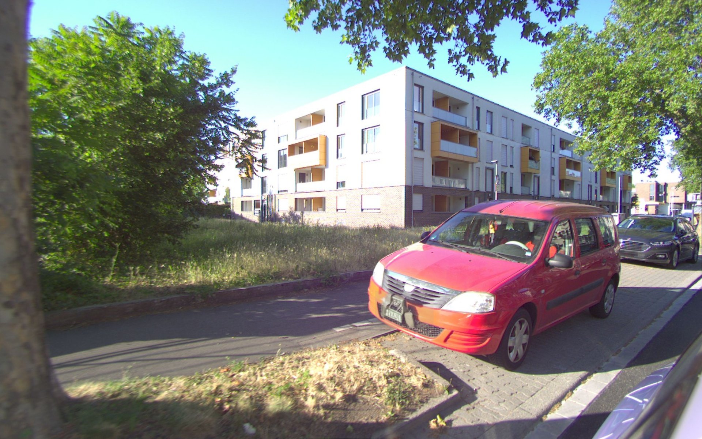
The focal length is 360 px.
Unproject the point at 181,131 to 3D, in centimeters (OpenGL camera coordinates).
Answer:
(-455, 221, -1001)

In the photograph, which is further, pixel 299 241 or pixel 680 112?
pixel 680 112

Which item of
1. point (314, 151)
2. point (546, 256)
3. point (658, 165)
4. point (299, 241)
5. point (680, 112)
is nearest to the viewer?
point (546, 256)

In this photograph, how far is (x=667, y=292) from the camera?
6.93m

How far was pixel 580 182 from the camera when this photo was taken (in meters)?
55.7

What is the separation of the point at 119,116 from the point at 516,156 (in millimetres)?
41648

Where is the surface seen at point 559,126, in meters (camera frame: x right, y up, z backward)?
(29.33, 11.71, -49.92)

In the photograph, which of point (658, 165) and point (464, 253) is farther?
point (658, 165)

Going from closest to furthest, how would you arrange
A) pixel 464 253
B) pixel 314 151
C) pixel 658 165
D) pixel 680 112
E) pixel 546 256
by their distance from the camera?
1. pixel 464 253
2. pixel 546 256
3. pixel 680 112
4. pixel 658 165
5. pixel 314 151

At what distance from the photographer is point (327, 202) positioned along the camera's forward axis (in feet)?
122

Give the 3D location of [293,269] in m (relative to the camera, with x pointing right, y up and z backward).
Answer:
(-1.04, -1.03, -7.18)

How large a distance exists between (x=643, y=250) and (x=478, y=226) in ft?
26.4

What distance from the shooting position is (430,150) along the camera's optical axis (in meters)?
31.2

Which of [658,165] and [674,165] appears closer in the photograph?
[658,165]

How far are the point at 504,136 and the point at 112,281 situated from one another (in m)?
40.7

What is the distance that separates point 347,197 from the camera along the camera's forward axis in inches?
1366

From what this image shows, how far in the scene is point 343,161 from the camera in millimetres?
35078

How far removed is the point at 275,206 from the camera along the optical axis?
4512 centimetres

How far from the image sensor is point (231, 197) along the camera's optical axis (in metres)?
55.2

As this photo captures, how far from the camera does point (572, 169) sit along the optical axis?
50766 millimetres

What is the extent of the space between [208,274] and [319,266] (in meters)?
2.16

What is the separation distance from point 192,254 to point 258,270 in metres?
4.03

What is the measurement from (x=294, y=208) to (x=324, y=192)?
19.6ft
